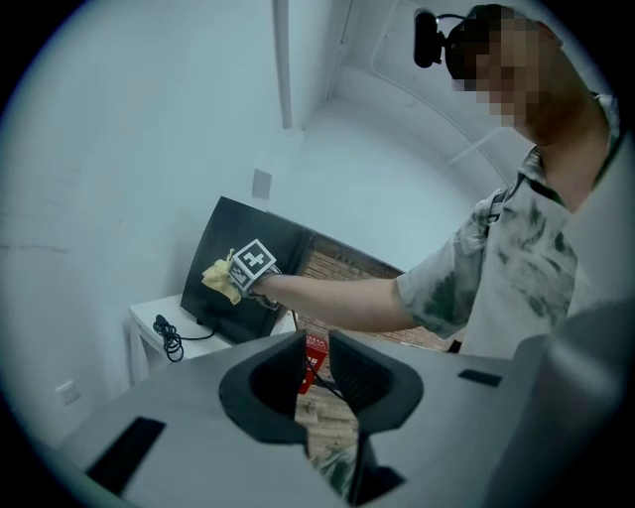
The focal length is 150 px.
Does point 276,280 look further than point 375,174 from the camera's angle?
No

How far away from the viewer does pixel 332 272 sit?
136.9 cm

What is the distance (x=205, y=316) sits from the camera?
447mm

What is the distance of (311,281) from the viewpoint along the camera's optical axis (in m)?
0.300

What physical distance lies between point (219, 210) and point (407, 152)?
74.02 inches

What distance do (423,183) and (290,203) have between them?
1.411 m

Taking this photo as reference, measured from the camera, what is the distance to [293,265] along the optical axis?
0.455 m

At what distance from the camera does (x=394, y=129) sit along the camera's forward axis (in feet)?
4.339

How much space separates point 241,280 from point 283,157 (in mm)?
1207

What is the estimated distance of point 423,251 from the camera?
1.286 metres

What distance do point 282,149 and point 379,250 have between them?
3.930ft

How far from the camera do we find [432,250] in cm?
129.8

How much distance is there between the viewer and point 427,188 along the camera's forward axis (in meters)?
1.318

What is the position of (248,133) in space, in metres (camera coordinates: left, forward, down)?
(0.412, 0.702, -0.738)

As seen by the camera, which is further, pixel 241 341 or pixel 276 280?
pixel 241 341

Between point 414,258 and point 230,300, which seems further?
point 414,258

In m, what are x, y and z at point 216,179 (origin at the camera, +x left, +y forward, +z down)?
(0.537, 0.660, -0.413)

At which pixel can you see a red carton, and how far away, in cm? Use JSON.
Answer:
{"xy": [314, 356], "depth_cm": 110.6}
